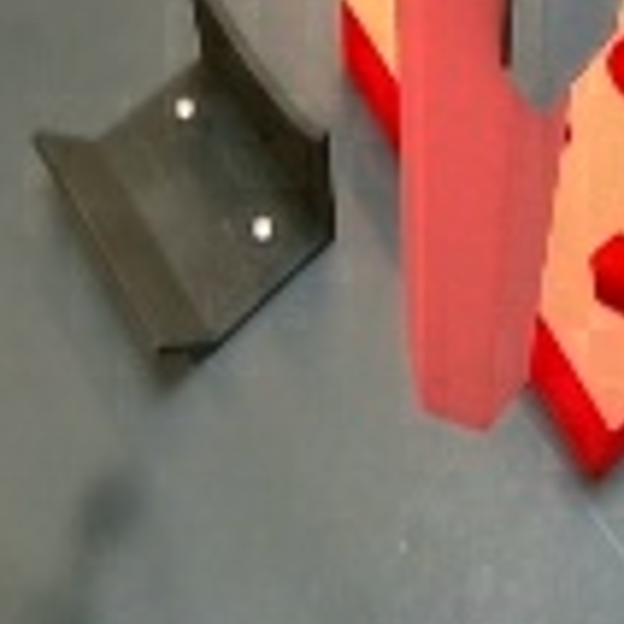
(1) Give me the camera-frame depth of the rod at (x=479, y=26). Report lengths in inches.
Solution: In camera coordinates, the rod at (x=479, y=26) has a depth of 5.5 in.
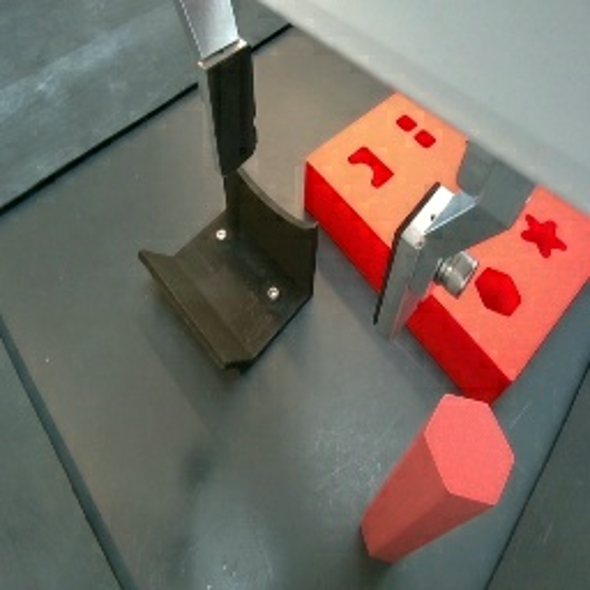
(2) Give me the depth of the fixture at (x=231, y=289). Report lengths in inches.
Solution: In camera coordinates, the fixture at (x=231, y=289) has a depth of 13.4 in.
